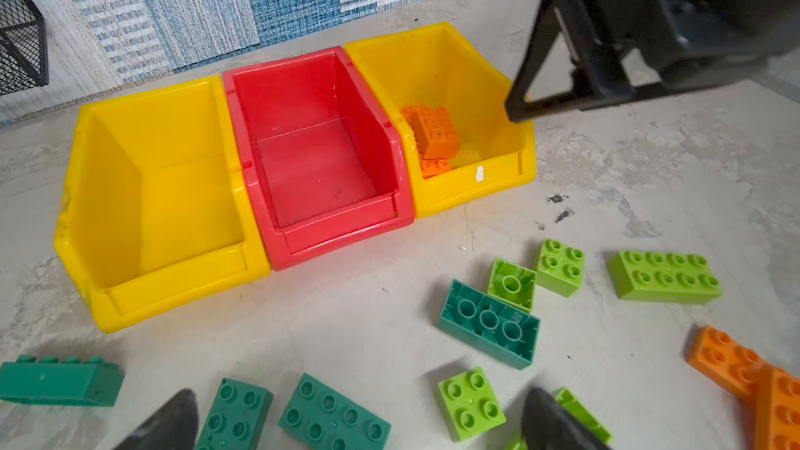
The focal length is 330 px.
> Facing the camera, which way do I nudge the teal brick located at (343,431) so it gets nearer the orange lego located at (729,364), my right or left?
left
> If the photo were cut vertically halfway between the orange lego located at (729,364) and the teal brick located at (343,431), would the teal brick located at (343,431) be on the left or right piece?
left
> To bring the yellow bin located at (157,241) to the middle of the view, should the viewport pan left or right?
left
